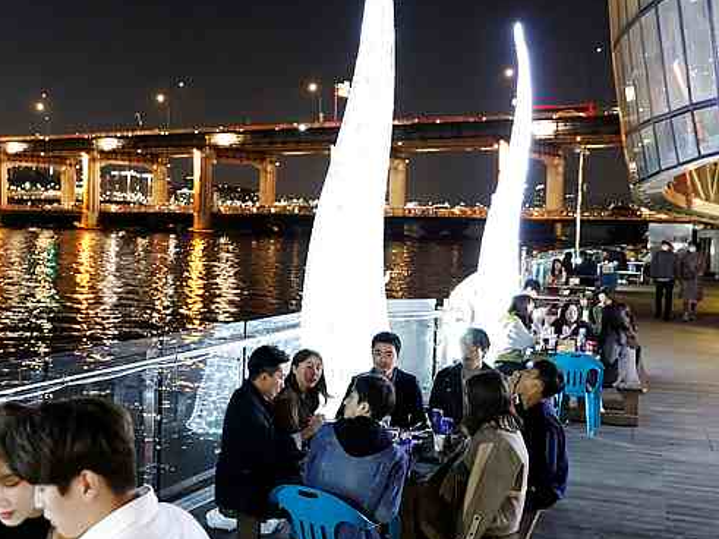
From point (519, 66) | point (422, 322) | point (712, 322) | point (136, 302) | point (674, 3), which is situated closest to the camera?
point (422, 322)

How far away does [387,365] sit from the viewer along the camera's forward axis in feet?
27.2

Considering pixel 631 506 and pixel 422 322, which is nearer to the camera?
pixel 631 506

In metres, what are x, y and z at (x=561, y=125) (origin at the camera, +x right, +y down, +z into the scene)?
(15.08, -10.93, 74.68)

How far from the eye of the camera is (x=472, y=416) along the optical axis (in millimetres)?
5984

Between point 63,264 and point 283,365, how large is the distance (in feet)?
207

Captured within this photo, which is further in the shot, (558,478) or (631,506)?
(631,506)

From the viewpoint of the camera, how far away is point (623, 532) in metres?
8.14

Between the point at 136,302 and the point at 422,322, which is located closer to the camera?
the point at 422,322

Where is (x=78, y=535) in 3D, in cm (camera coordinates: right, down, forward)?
(-65, 61, 212)

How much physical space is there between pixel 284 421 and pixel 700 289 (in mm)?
21899

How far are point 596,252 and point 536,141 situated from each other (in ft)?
144

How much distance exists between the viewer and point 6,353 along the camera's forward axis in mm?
30544

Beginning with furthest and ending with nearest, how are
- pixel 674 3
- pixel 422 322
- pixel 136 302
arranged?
pixel 136 302, pixel 674 3, pixel 422 322

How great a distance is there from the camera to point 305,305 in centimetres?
977

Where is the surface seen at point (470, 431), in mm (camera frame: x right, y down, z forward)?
(677, 1008, 6047)

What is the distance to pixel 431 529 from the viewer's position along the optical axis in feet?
19.6

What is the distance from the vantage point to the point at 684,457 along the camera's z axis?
1096cm

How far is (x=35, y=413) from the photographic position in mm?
2103

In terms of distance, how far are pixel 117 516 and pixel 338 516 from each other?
3.45 meters

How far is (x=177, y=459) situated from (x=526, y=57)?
1154 cm

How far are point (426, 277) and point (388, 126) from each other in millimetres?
56110

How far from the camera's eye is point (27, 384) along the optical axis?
632cm
